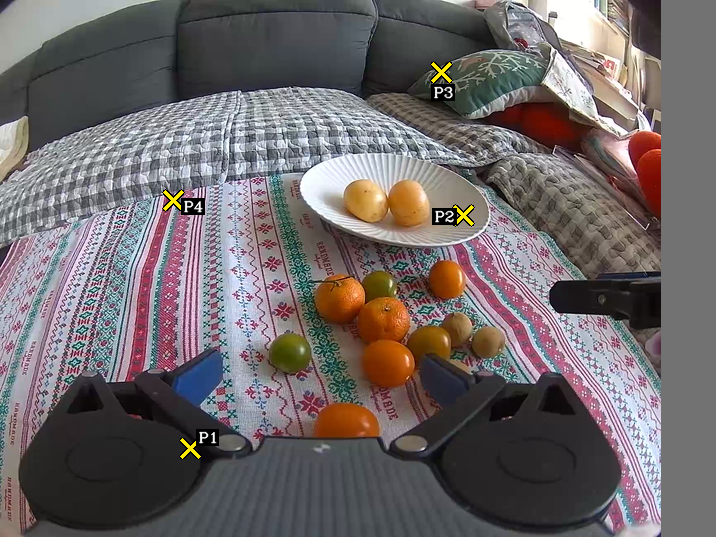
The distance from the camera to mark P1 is 5.5cm.
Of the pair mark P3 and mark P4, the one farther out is mark P3.
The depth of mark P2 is 31.0cm.
